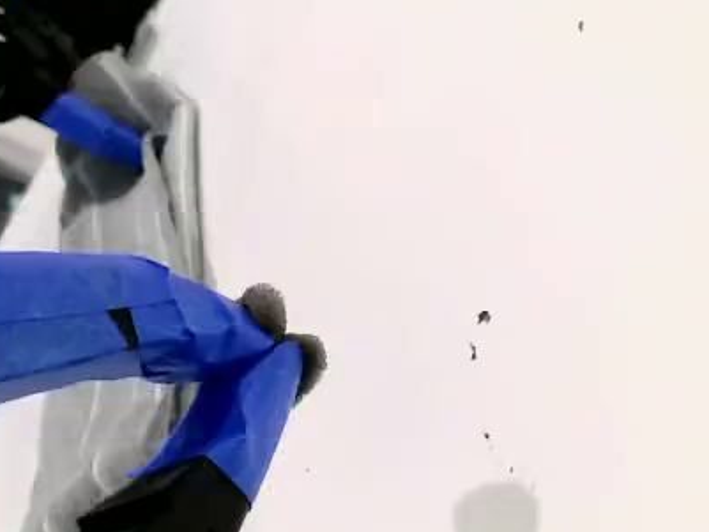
which one closer to camera, the surface at [568, 465] or the surface at [381, 43]? Tell me briefly.
It looks like the surface at [568, 465] is nearer.

which one closer to camera, the surface at [571, 531] or the surface at [594, 135]? Tell me briefly.
It looks like the surface at [571, 531] is nearer.

which one closer to camera, the surface at [602, 372] or the surface at [503, 172]? Tell me briefly.
It looks like the surface at [602, 372] is nearer.

Is the surface at [571, 481] nearer than 10 cm to the camera or not?
no

Measure the surface at [571, 481] to the surface at [381, 43], straight line. Report lengths in cm. Tell me briefly.
Estimated: 15.3 cm.

What is the Euclidean distance between the surface at [568, 465] and the surface at [571, 531] (cm)? Tell me briefly.
1.1 cm or so.

